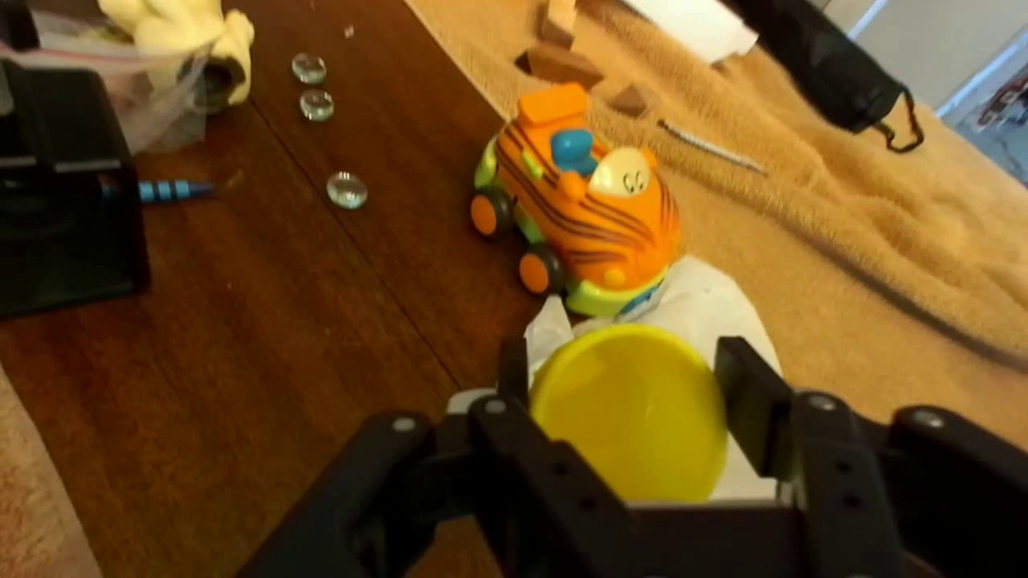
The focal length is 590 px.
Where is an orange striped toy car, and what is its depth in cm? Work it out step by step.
Location: (589, 217)
Edges: (498, 132), (666, 270)
Size in the image = √((666 - 498)² + (270 - 132)²) = 217 px
Actual size ≈ 11.6 cm
Distance = focal length · actual size / size in the image = 590 · 11.6 / 217 = 31.5 cm
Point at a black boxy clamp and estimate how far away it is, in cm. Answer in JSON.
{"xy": [61, 217], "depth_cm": 20.1}
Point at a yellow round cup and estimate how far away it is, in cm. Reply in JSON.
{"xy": [635, 426], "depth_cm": 16.2}
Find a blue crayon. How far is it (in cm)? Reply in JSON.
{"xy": [172, 191], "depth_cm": 26.8}
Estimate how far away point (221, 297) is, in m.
0.254
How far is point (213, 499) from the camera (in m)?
0.205
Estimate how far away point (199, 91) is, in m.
0.276
